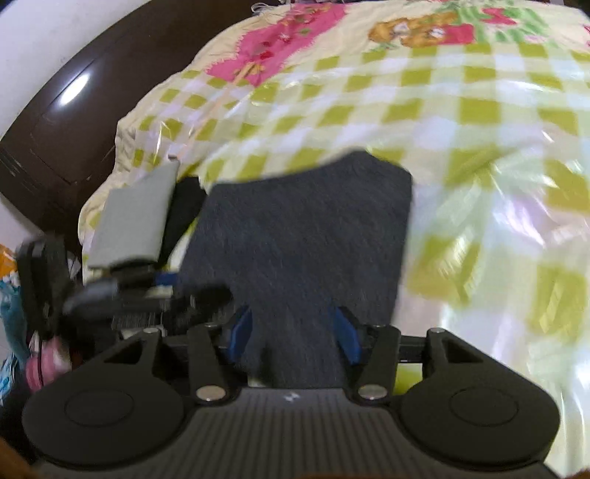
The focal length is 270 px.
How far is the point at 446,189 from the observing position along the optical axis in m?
0.223

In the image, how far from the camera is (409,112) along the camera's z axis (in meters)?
0.307

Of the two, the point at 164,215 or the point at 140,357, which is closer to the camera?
the point at 140,357

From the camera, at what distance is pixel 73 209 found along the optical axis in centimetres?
73.5

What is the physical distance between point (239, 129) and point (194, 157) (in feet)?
0.382

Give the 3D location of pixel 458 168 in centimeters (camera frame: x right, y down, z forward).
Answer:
(16.3, -7.8, 22.4)

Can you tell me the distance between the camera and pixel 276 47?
0.771 metres

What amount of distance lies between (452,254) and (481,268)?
2.8 centimetres

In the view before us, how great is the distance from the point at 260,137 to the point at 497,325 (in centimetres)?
47.2

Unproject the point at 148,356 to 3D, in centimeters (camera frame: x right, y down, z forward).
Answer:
(-4.2, 3.1, 6.8)

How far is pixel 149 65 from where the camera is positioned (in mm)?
776

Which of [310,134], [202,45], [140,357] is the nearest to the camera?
[140,357]

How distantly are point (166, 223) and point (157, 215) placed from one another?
0.074ft

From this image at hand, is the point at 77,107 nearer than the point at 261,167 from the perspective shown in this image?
No

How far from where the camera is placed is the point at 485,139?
22.1 cm

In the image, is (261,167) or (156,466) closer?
(156,466)

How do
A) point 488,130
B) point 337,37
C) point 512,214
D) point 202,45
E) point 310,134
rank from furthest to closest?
point 202,45 > point 337,37 > point 310,134 > point 488,130 > point 512,214

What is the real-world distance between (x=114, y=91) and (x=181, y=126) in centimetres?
43.7

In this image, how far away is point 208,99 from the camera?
68.3cm

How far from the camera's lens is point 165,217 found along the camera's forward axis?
1.468 ft

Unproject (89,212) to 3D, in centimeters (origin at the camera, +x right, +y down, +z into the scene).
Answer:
(-63.8, -11.4, 69.1)

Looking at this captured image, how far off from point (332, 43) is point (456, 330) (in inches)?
32.31

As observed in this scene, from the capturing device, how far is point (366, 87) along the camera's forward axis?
0.398 metres
